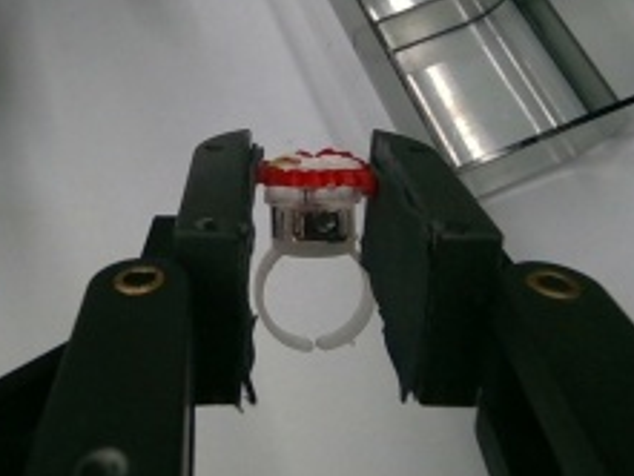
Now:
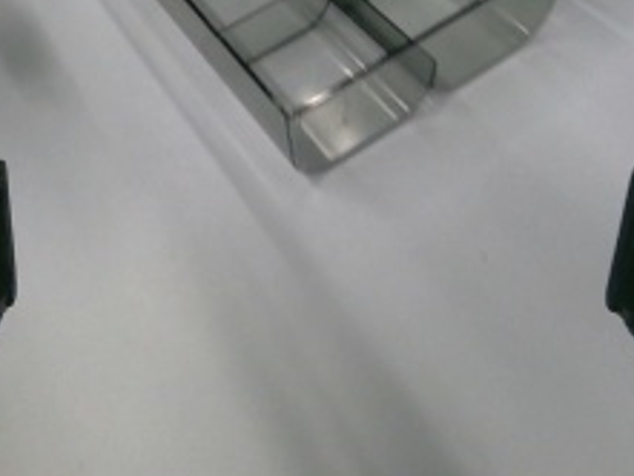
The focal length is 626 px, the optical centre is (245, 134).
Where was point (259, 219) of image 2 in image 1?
hidden
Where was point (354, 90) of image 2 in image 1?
[533, 148]
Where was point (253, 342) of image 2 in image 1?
[351, 379]
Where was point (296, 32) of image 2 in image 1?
[458, 25]
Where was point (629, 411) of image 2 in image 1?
out of view
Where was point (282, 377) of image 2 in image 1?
[376, 424]
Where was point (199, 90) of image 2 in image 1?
[333, 69]
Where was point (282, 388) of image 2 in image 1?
[374, 436]
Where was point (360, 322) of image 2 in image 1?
hidden
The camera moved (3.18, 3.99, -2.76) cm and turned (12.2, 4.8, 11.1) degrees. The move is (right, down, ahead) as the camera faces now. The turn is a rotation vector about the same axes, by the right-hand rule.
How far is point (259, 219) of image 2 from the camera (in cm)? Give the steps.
Same point in image 1: hidden, so can't triangulate
Depth by eye: about 22.4 cm
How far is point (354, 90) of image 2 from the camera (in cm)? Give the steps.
Same point in image 1: (533, 148)
Lens distortion: small
Without the rotation = (533, 148) rotated by (-12.2, -4.8, -11.1) degrees = (487, 230)
Parallax in y = 230 - 90 = 140 px
Pixels from centre = 230 - 134 = 96 px
Depth = (focal length * move down - pixels from centre * move ahead) / parallax = (626 * 3.99 - 96 * (-2.76)) / 140 = (2497.74 - (-264.96)) / 140 = 2762.7 / 140 = 19.7 cm
